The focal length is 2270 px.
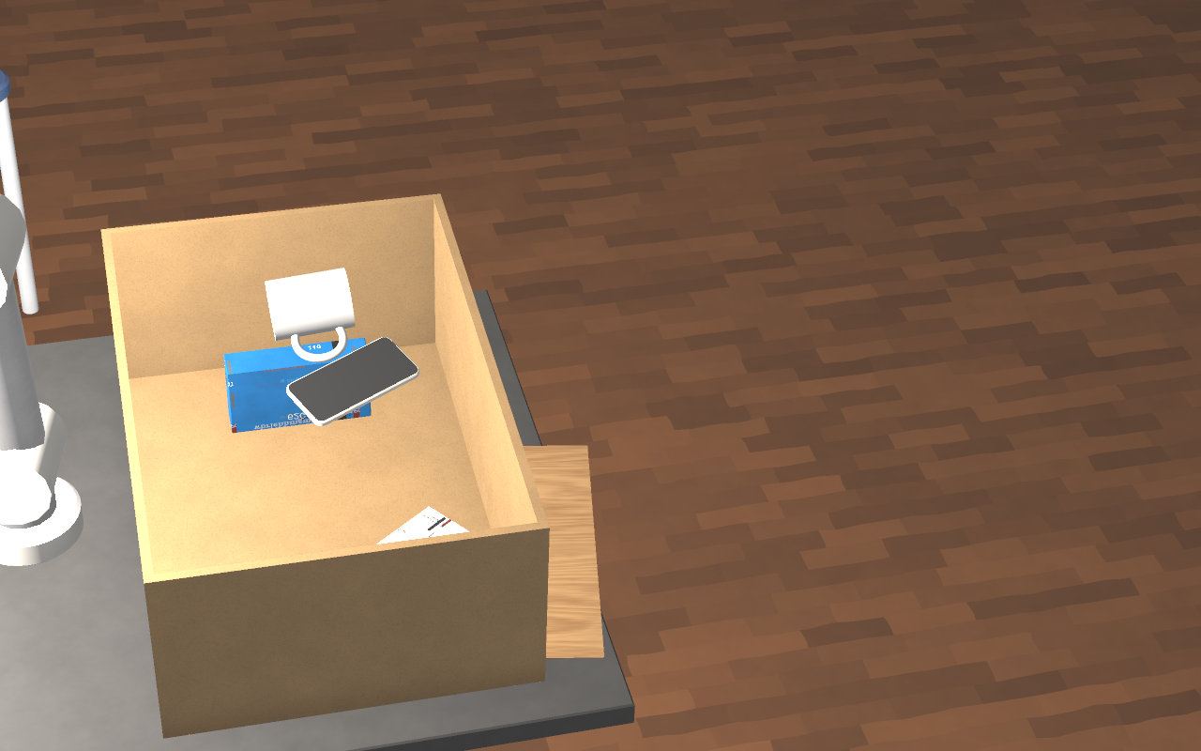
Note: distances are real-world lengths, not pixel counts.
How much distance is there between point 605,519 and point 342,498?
3.365ft

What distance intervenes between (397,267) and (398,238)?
42 millimetres

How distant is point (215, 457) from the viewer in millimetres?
2655

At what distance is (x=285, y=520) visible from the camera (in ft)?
8.449

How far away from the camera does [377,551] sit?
222.7 centimetres

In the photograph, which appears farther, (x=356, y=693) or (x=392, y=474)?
(x=392, y=474)

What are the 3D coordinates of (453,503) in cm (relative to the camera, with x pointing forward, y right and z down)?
(260.8, -16.9, 14.7)

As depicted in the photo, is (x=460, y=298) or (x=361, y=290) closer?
(x=460, y=298)

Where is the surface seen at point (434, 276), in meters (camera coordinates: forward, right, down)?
(2.773, -0.203, -0.121)

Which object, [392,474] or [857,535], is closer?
[392,474]

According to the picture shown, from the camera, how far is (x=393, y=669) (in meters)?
2.335

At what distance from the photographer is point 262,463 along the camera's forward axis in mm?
2650

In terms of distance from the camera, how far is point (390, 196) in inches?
167.76

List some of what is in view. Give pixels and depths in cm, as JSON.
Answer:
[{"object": "mug", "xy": [311, 309], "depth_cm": 263.3}]

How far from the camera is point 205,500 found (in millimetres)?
2596

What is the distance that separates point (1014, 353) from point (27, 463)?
2034mm

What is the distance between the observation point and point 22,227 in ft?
7.677

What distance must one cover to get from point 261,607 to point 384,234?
0.630 m
